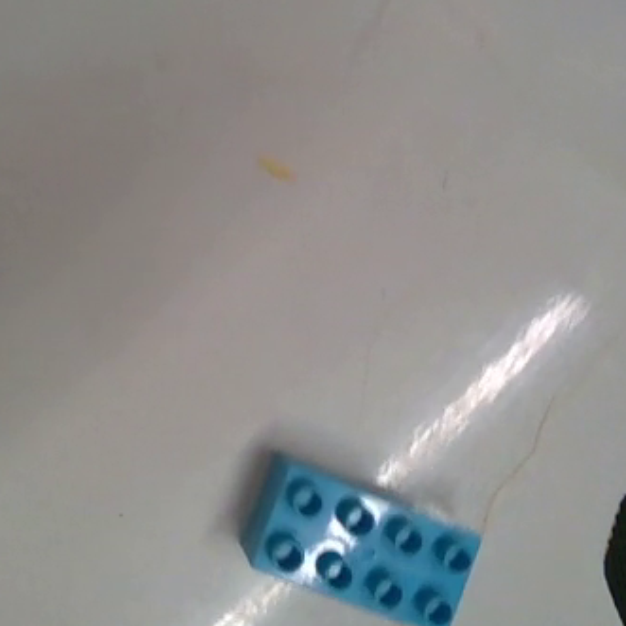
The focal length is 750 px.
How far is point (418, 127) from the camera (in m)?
0.24
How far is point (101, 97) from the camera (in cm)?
23.0
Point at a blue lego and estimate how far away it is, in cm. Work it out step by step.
Location: (320, 532)
Opposite edges: (255, 506), (464, 589)
Size in the image = sqrt((464 - 255)**2 + (589 - 506)**2) = 225 px
True size ~ 6.7 cm
Depth = focal length * true size / size in the image = 750 * 6.7 / 225 = 22.3 cm
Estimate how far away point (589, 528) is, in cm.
24.5
